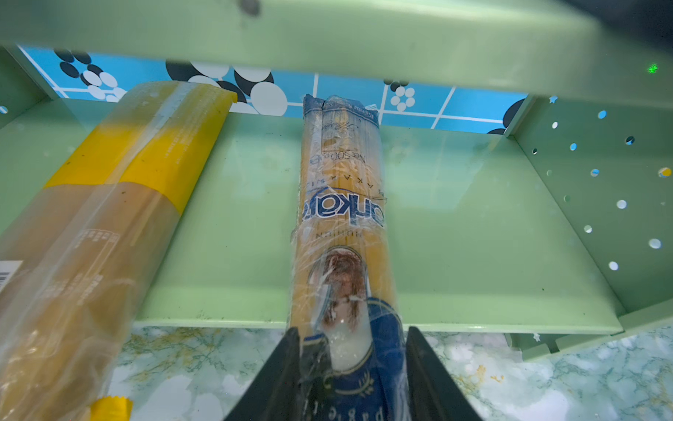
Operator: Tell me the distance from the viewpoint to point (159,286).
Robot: 16.1 cm
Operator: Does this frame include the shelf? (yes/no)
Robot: yes
